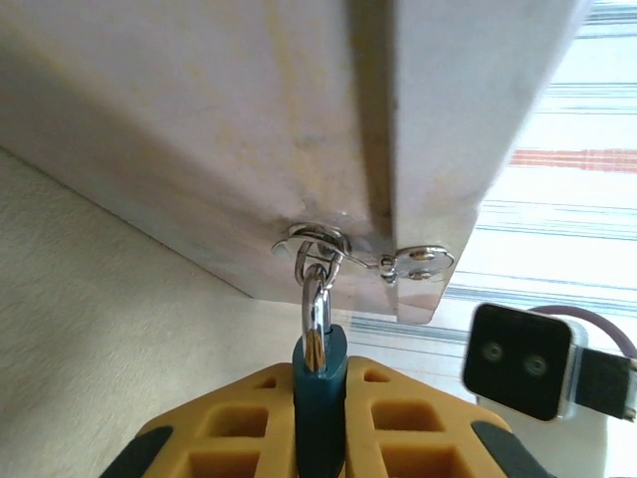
[INFO] lens-to-spot at pixel [372, 141] distance (centimetres): 5
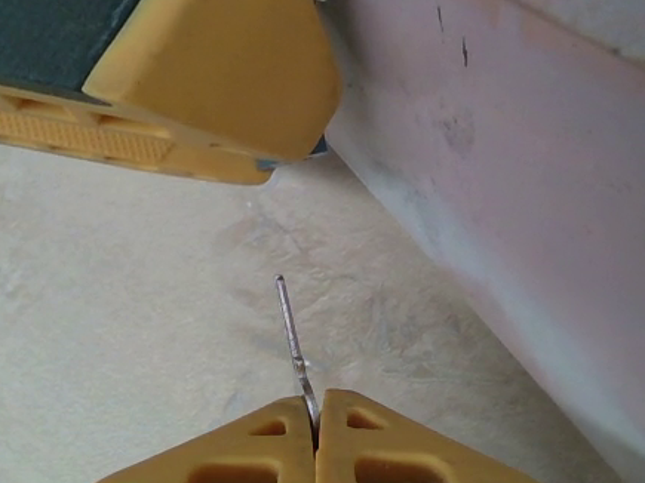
[INFO] lens-to-spot at pixel [279, 332] distance (centimetres): 17
